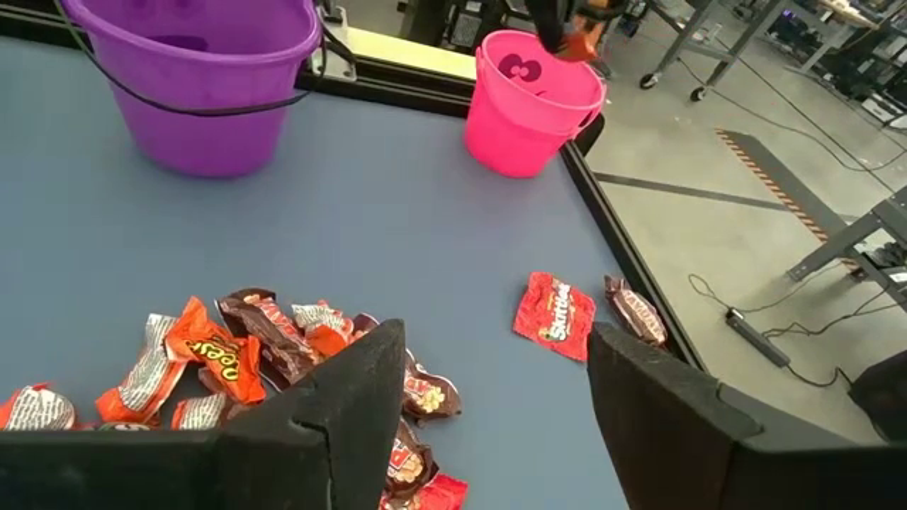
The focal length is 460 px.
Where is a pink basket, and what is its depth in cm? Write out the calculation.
Position in the image: (533, 108)
Endpoints: (476, 82), (574, 137)
Size in pixels = √((574 - 476)² + (137 - 82)²) = 112 px
Real size ≈ 12.1 cm
Depth = focal length · real size / size in pixels = 460 · 12.1 / 112 = 49.7 cm
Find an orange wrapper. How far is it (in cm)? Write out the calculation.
Position in the image: (203, 342)
Endpoints: (177, 323), (259, 378)
Size in pixels = √((259 - 177)² + (378 - 323)²) = 99 px
Real size ≈ 5.8 cm
Depth = focal length · real size / size in pixels = 460 · 5.8 / 99 = 26.9 cm
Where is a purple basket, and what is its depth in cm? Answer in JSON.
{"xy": [203, 54], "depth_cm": 28.4}
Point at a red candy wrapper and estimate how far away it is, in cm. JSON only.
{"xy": [556, 313], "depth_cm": 42.0}
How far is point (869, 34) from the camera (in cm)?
498.0
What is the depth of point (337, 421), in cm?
6.0
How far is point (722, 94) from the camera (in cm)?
400.2
